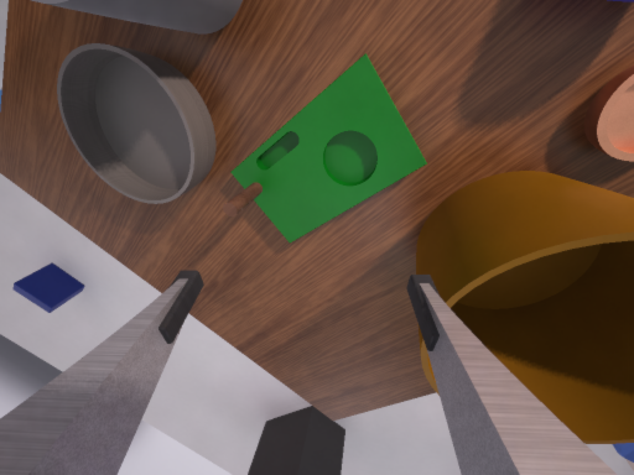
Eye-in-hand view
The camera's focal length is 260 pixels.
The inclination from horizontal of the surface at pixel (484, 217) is 85°.
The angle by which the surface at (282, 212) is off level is 0°.
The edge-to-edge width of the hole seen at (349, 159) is 1.8 in.
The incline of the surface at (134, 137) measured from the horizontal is 0°.
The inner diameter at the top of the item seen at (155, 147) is 4.7 in.
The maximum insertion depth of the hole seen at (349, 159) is 0.4 in.
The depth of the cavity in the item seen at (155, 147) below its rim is 1.2 in.
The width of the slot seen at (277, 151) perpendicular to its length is 0.5 in.
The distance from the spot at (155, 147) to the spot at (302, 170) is 6.1 in.
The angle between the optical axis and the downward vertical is 33°.
